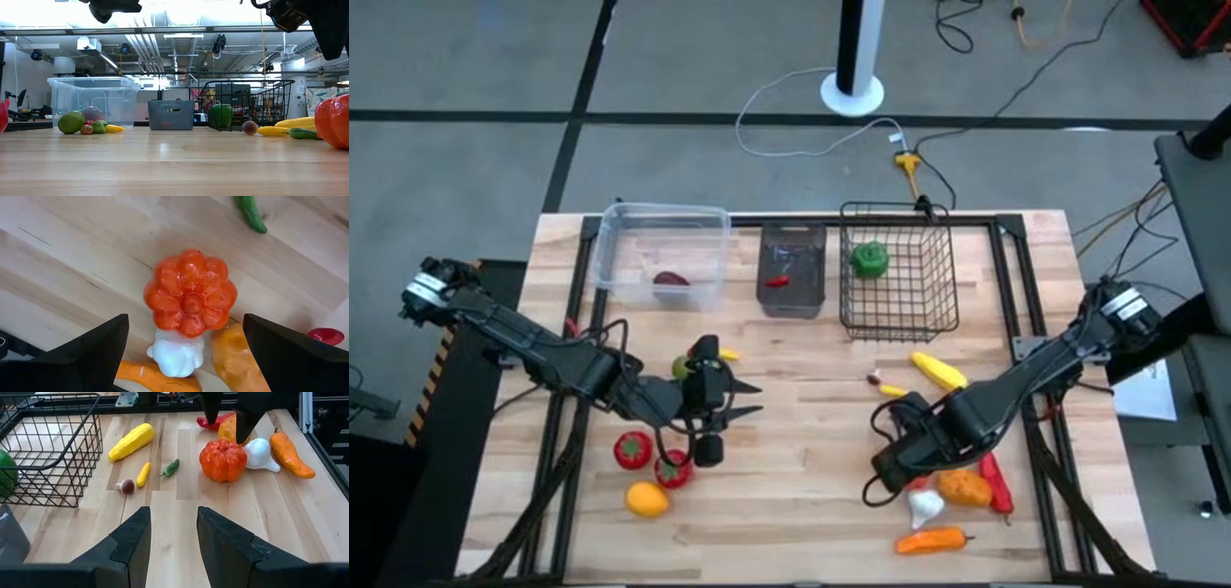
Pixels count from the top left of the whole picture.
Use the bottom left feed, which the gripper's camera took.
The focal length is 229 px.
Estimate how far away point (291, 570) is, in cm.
4.4
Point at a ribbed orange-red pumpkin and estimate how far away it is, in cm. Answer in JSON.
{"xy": [223, 461], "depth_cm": 38.1}
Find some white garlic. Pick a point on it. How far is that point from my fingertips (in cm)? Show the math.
Where the fingertips would meet: at (174, 515), depth ≈ 11.0 cm
White garlic: at (261, 455), depth ≈ 40.1 cm
Ahead = object depth - fingertip depth = 40.1 - 11.0 = 29.1 cm
Right of the fingertips ≈ 18.0 cm
Down from the fingertips ≈ -5.5 cm
Distance = sqrt(ahead^2 + right^2 + down^2) = sqrt(29.1^2 + 18.0^2 + (-5.5)^2) = 34.7 cm
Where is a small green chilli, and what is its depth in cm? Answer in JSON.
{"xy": [171, 469], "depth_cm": 43.4}
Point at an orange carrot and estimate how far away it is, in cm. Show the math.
Pixel: (292, 455)
Opposite edges: (281, 464), (297, 452)
Apparent size = sqrt((297 - 281)^2 + (464 - 452)^2) = 20 px
True size ≈ 3.4 cm
Depth = focal length * true size / apparent size = 229 * 3.4 / 20 = 38.9 cm
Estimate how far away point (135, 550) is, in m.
0.066
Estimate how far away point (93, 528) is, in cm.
36.5
